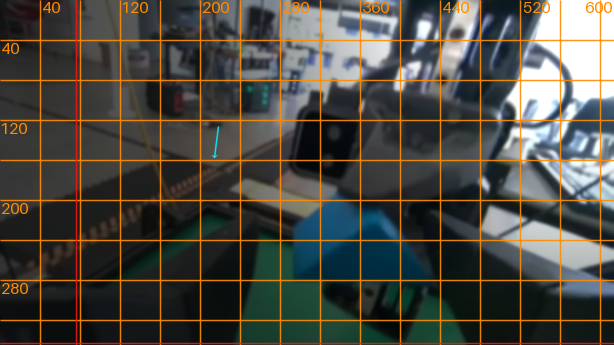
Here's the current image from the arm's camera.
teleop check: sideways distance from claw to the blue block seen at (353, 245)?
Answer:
2 millimetres to the right
